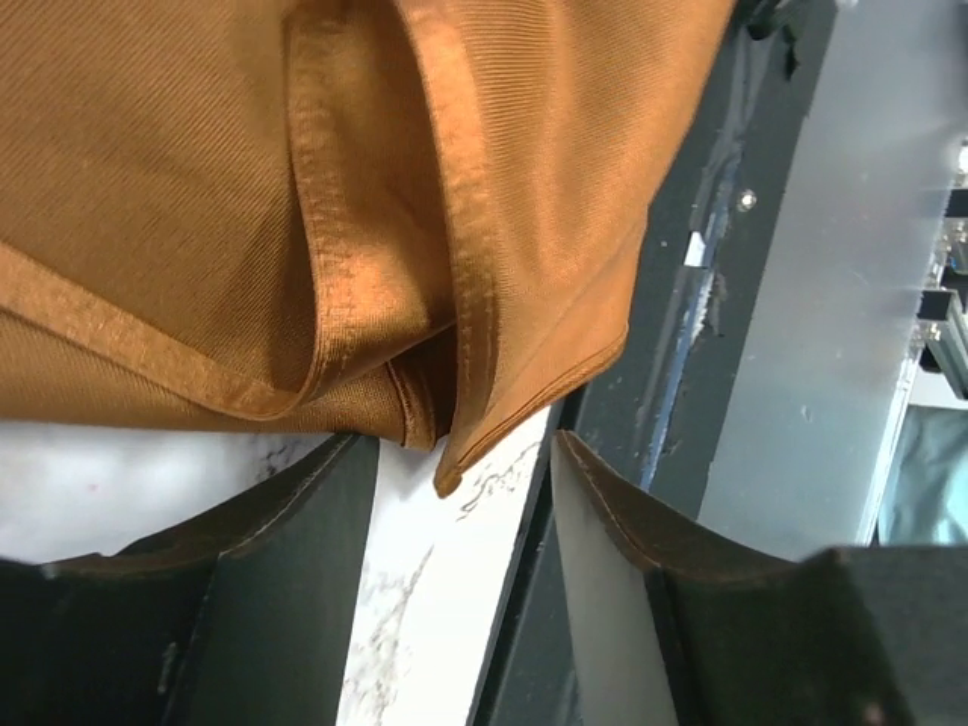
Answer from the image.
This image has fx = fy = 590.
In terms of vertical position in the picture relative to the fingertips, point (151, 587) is further down.
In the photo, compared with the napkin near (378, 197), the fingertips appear lower.
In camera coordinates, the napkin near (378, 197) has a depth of 115 mm.
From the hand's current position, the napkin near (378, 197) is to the left.
